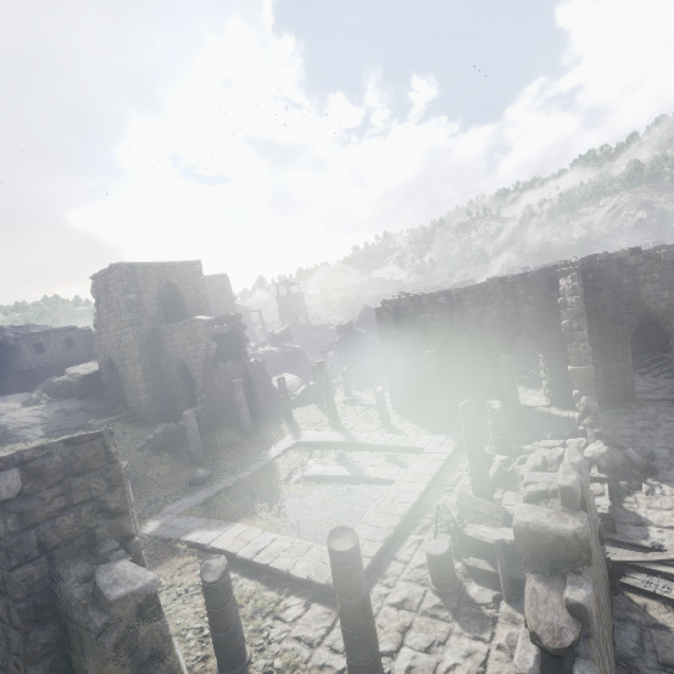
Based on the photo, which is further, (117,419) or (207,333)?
(117,419)

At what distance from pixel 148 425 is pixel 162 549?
545 inches

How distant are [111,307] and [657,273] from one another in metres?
30.8

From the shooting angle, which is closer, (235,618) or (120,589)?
(120,589)

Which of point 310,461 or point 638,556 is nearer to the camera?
point 638,556

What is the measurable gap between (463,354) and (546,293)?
526cm

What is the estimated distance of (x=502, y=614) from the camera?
8094 millimetres

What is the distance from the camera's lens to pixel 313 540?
1259 centimetres

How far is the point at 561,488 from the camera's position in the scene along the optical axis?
15.0 ft

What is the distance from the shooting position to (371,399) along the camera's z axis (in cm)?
2805

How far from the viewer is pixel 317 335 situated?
59360 millimetres

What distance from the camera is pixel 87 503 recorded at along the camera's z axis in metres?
5.06

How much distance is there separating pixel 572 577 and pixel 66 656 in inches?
226

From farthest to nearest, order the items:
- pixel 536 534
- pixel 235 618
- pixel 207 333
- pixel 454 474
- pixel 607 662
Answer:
pixel 207 333 → pixel 454 474 → pixel 235 618 → pixel 607 662 → pixel 536 534

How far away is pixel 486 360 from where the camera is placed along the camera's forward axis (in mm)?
20771

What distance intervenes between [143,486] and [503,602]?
15.4 metres

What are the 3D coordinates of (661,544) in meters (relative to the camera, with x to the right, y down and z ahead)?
(7.40, 4.72, 8.72)

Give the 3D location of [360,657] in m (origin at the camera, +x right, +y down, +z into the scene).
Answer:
(0.37, 4.86, 6.06)

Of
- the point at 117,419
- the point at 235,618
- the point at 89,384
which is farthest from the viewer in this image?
the point at 89,384

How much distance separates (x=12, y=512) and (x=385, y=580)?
329 inches

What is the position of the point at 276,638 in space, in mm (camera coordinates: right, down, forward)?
(-1322, 6634, 8870)

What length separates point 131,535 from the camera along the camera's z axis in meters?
5.46

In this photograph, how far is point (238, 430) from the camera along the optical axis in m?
23.6
